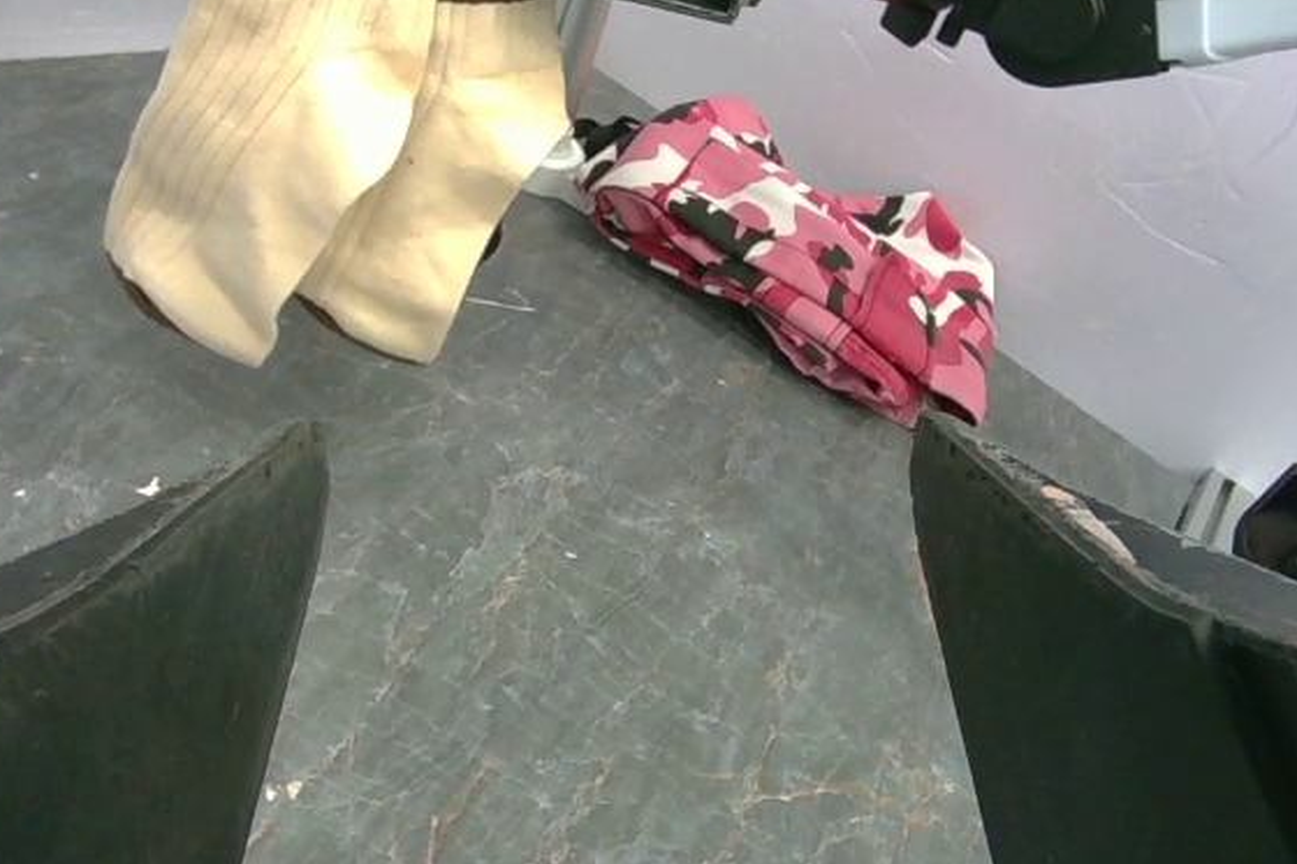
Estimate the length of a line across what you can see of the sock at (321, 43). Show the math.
True size: about 7.9 cm
Edge pixels: (191, 1), (422, 76)
Apparent size = sqrt((422 - 191)^2 + (76 - 1)^2) = 243 px
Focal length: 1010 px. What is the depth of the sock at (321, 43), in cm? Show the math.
Depth = focal length * true size / apparent size = 1010 * 7.9 / 243 = 32.8 cm
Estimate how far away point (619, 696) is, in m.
0.416
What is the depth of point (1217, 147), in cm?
71.3
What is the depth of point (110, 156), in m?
0.580
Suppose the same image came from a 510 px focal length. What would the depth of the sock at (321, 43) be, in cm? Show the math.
Depth = focal length * true size / apparent size = 510 * 7.9 / 243 = 16.6 cm
